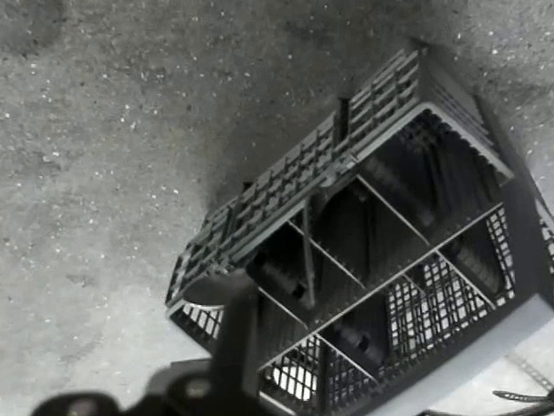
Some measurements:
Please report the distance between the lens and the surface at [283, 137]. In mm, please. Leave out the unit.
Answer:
480
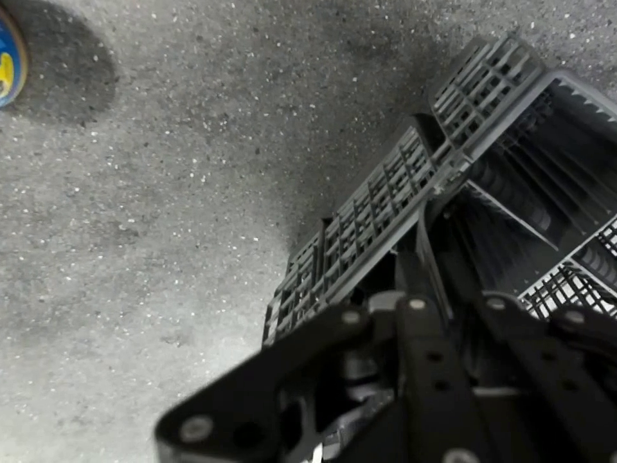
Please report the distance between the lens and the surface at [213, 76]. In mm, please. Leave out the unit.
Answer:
306
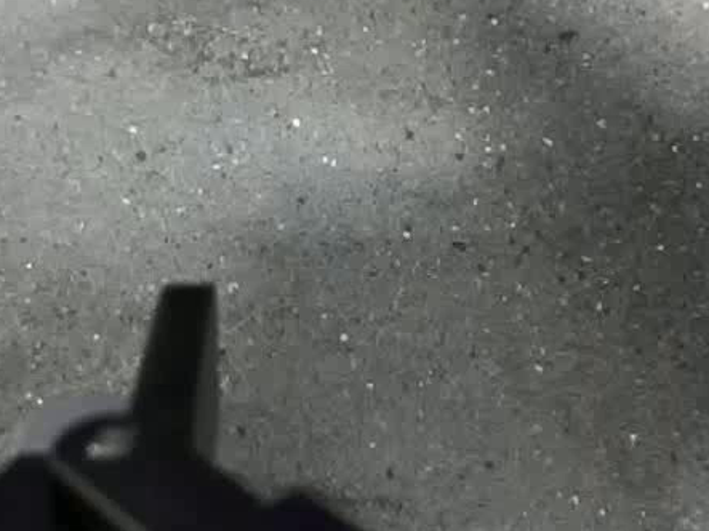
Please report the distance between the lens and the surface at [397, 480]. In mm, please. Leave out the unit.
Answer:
484
